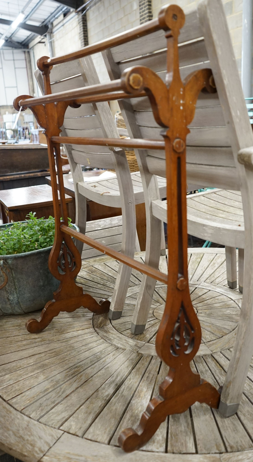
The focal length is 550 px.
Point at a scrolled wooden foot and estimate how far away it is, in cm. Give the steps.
Location: (164, 410)
Edges: (118, 442), (210, 385)
Size in the image = √((210 − 118)² + (442 − 385)²) = 108 px
Real size ≈ 22.2 cm
Depth = focal length × real size ÷ size in the image = 550 × 22.2 ÷ 108 = 113.1 cm
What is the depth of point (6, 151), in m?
3.082
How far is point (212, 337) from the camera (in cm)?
141.9
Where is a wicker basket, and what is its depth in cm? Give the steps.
Location: (128, 153)
Edges: (117, 112), (135, 171)
Size in the image = √((135 − 117)² + (171 − 112)²) = 62 px
Real size ≈ 29.0 cm
Depth = focal length × real size ÷ size in the image = 550 × 29.0 ÷ 62 = 257.3 cm
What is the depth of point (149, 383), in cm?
125.9
